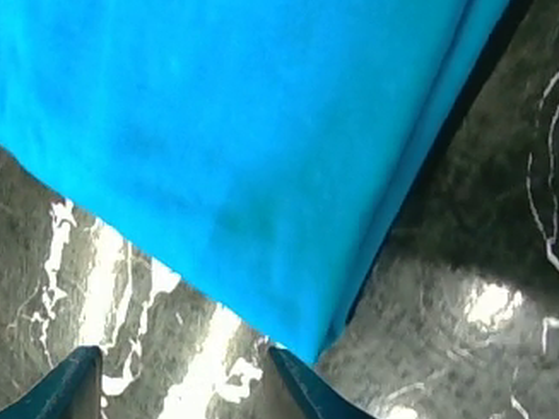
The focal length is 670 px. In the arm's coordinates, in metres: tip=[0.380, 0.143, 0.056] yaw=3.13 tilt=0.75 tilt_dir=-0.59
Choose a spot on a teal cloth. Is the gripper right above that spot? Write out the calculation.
Teal cloth: pixel (224, 52)
Going straight down, the gripper lands at: (256, 304)
Error right in the image ≈ -0.013 m
Error up in the image ≈ 0.060 m
Image right, in the arm's axes = (cos(yaw), sin(yaw)) = (cos(3.13), sin(3.13)) = (-1.000, 0.012)
Image up, in the arm's axes = (-sin(yaw), cos(yaw)) = (-0.012, -1.000)
Move = error right × image right + error up × image up = -0.013 × (-1.000, 0.012) + 0.060 × (-0.012, -1.000) = (0.012, -0.060) m
Target = tip + move = (0.380, 0.143) + (0.012, -0.060) = (0.392, 0.083) m
Length of the move = √(0.012² + (-0.060)²) = 0.061 m
Lined up (within 0.02 m)? 0.061 ≥ 0.02, so no
